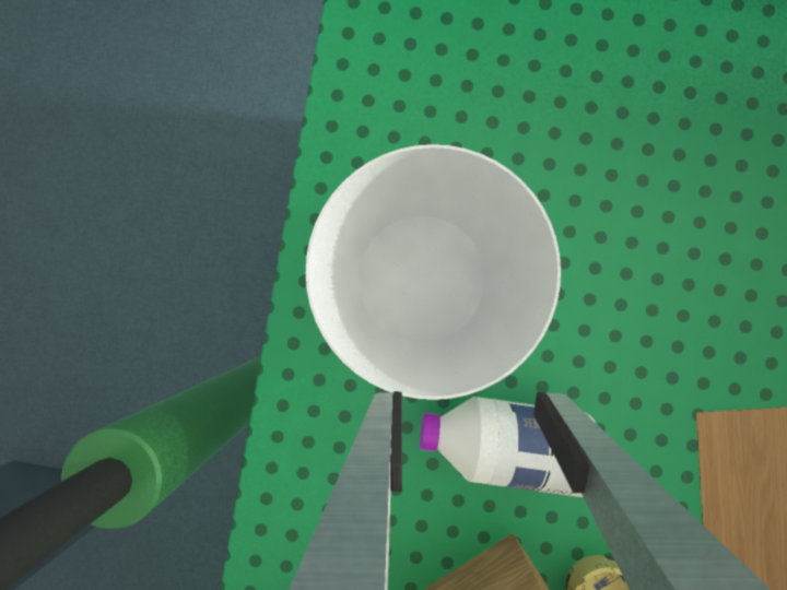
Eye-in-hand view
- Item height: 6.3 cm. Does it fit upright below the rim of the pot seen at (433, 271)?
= Yes.
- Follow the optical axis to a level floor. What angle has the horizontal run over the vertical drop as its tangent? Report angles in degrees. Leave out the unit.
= 0
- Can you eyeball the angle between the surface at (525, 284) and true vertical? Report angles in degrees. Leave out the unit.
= 9
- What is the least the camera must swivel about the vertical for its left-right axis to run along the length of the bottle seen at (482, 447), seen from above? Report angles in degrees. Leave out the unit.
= 8
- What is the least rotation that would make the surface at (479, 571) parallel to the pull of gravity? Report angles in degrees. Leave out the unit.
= 0
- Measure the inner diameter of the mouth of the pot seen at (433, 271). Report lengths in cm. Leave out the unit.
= 16.2
